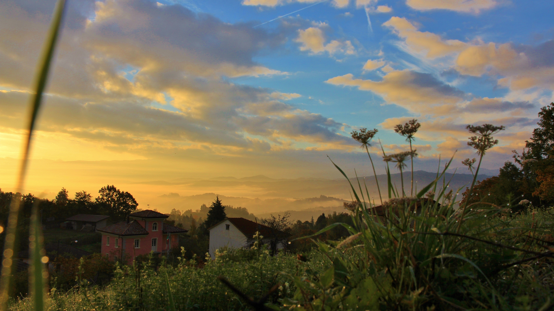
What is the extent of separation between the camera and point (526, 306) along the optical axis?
1164 millimetres

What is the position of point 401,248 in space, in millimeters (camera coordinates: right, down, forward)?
(679, 511, 1697)

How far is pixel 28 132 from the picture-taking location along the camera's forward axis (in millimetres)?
358

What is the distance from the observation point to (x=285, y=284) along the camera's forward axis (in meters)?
2.25

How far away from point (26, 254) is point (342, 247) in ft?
182

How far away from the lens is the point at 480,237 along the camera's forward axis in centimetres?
207

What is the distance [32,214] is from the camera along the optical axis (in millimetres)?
389

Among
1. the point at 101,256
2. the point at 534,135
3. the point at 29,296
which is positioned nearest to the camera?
the point at 29,296

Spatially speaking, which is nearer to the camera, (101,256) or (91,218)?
(101,256)

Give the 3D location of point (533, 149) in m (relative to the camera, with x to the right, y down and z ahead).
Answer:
(21.16, -0.54, 25.62)

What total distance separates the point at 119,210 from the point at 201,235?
21250mm

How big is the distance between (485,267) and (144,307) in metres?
2.55

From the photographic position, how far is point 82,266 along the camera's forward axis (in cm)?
389

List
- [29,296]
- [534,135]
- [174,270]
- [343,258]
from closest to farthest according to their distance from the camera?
[343,258]
[174,270]
[29,296]
[534,135]

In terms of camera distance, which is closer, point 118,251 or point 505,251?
point 505,251

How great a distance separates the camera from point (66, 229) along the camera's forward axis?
6881 cm

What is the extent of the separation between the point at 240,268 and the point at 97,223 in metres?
72.7

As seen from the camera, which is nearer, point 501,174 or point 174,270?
point 174,270

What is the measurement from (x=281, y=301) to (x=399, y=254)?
714 mm

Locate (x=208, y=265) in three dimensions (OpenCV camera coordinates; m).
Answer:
(-0.73, 1.17, 3.32)

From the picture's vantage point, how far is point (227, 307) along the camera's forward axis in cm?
248

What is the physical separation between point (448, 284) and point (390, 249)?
0.33 meters

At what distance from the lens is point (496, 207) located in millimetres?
2250
